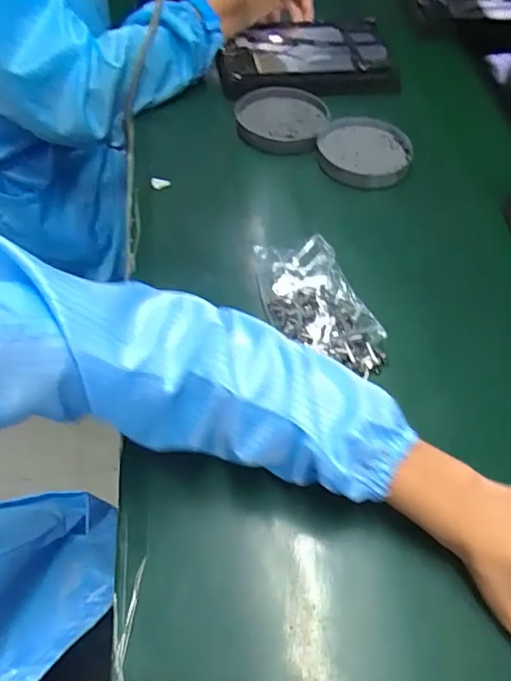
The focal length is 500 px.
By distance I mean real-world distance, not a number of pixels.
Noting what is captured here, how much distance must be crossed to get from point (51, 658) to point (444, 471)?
293 mm

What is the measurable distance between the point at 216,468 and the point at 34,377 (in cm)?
15.8

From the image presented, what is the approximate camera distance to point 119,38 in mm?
698

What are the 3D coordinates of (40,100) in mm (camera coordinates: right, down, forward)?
(-235, -264, 670)

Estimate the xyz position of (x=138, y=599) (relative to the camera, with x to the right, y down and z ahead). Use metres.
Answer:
(-0.077, 0.177, 0.333)

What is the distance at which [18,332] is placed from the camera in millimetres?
273

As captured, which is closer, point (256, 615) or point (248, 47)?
point (256, 615)

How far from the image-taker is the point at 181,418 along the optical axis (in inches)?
13.10

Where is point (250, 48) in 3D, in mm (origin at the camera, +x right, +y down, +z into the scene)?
(4, -411, 810)

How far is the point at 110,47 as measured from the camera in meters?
0.692

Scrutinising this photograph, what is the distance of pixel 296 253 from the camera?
512 millimetres

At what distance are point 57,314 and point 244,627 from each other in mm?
226

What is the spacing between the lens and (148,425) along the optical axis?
33.2 cm

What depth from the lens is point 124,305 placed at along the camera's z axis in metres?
0.345

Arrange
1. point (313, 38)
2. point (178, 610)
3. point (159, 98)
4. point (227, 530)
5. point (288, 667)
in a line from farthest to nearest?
1. point (313, 38)
2. point (159, 98)
3. point (227, 530)
4. point (178, 610)
5. point (288, 667)

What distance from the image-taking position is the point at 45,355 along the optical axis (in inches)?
11.11

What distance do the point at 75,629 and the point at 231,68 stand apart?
28.33 inches

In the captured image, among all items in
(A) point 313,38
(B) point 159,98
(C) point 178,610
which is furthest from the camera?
(A) point 313,38

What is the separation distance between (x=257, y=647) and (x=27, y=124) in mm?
674

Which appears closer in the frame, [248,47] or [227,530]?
[227,530]

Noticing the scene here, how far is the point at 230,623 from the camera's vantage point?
1.048 feet

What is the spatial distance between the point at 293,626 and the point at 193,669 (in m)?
0.068

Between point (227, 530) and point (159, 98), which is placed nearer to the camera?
point (227, 530)
